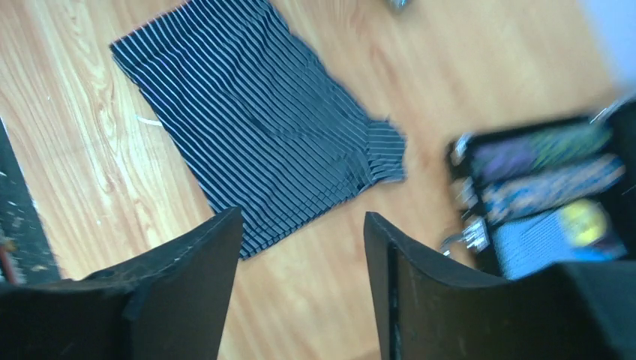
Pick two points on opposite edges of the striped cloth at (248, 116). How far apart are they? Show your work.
True size: about 16.6 cm
Endpoints: (184, 158), (324, 68)
Apparent size = sqrt((324 - 184)^2 + (158 - 68)^2) = 166 px
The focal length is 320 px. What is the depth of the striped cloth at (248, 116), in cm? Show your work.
Distance from the camera = focal length * true size / apparent size = 320 * 16.6 / 166 = 32.0 cm
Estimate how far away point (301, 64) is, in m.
0.33
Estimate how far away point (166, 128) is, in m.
0.30
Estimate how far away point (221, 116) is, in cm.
30.7
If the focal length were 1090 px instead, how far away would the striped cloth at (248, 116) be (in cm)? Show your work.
Distance from the camera = focal length * true size / apparent size = 1090 * 16.6 / 166 = 109.0 cm
